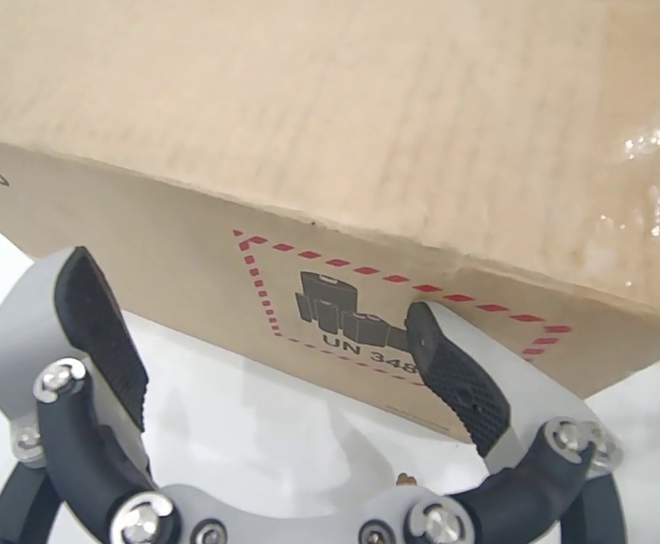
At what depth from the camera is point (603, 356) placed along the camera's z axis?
102mm

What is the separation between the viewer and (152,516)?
6.1 cm

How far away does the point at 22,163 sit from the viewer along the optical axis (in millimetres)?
126

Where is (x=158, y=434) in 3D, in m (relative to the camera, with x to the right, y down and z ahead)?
(-0.102, 0.097, 0.229)

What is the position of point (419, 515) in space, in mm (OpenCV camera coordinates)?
(14, 38, 64)

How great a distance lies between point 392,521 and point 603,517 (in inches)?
1.61

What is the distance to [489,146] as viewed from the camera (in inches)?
3.88

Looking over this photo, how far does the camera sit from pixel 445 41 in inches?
4.41

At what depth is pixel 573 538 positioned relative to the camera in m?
0.075

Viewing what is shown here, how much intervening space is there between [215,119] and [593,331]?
0.357ft

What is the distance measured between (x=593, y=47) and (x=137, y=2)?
0.146m

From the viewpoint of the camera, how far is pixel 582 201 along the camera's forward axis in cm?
9.1

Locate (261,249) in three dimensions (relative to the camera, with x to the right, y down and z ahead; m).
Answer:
(-0.021, -0.007, 0.123)

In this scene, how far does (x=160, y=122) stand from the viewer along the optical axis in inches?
4.32

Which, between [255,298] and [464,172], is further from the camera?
[255,298]

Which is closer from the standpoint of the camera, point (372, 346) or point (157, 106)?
point (157, 106)

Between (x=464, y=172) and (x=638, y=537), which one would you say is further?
(x=638, y=537)

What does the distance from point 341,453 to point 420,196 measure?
0.574ft

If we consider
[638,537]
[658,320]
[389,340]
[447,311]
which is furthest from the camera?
[638,537]

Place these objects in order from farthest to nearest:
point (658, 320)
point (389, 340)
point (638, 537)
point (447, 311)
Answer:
point (638, 537) > point (389, 340) > point (447, 311) > point (658, 320)

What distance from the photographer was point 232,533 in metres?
0.063

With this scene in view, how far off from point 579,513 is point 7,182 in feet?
0.685

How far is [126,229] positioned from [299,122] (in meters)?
0.084
